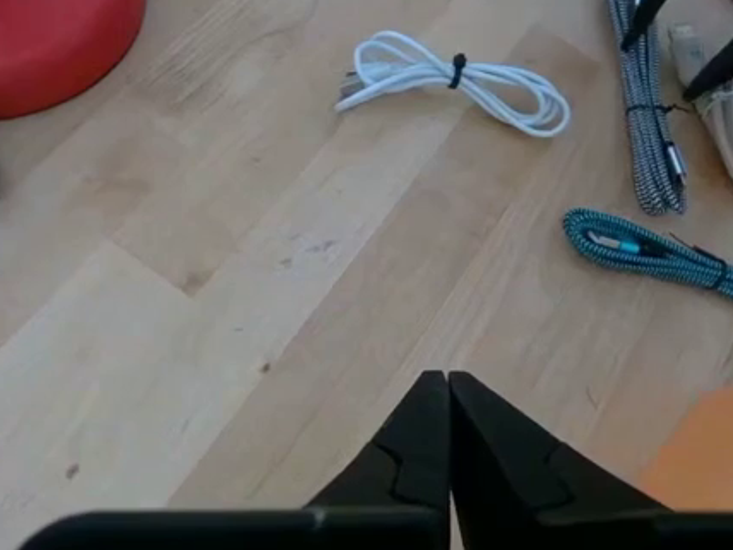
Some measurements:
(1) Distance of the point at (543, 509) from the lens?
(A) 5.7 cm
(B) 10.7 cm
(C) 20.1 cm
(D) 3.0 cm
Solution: A
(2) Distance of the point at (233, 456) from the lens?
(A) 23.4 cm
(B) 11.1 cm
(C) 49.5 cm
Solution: A
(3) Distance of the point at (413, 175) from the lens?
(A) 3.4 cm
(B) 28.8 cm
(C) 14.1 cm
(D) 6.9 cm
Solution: B
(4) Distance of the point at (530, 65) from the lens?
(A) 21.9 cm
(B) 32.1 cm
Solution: B
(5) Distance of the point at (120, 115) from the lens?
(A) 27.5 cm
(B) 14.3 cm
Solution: A
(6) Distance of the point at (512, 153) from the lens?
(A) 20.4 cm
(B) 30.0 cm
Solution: B
